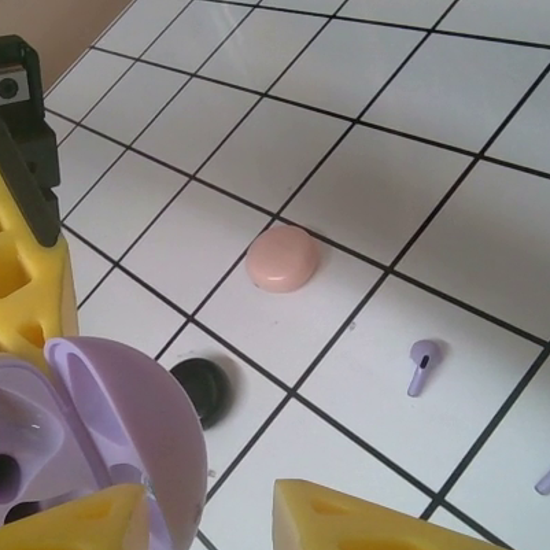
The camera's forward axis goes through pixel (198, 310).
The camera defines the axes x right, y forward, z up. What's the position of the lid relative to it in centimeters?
(-1.0, 9.0, -2.3)
